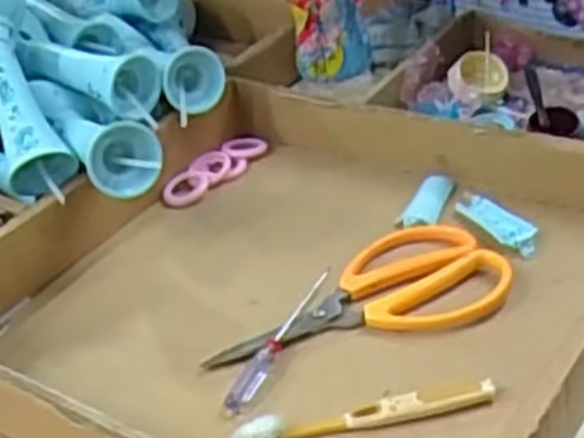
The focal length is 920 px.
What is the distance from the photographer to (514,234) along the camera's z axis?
59.7cm

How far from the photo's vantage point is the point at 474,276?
56.9 cm

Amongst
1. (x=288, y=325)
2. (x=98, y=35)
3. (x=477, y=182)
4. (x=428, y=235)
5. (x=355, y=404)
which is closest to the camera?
(x=355, y=404)

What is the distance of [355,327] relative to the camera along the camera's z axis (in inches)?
21.54

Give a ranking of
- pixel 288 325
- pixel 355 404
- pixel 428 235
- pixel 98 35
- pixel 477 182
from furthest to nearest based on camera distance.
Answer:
pixel 98 35
pixel 477 182
pixel 428 235
pixel 288 325
pixel 355 404

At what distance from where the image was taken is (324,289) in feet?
1.896

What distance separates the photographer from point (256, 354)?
532 mm

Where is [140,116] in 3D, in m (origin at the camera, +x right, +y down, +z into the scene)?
(-0.113, -0.076, 0.684)

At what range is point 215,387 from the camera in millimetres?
523

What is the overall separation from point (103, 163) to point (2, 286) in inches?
4.33

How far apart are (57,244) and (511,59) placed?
16.67 inches

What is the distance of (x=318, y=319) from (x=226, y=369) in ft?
0.207

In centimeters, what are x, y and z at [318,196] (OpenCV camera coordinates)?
(2.0, -1.7, 68.4)

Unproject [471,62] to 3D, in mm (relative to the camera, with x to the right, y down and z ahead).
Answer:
(149, -130, 765)

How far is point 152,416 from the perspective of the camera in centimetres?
51.0

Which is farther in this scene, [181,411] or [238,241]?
[238,241]

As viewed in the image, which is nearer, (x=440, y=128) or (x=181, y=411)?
(x=181, y=411)

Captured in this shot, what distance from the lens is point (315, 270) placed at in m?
0.601

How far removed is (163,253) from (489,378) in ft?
0.812

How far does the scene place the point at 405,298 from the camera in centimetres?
55.6

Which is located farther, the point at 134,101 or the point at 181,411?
the point at 134,101

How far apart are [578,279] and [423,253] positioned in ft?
0.316

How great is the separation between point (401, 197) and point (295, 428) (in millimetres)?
246
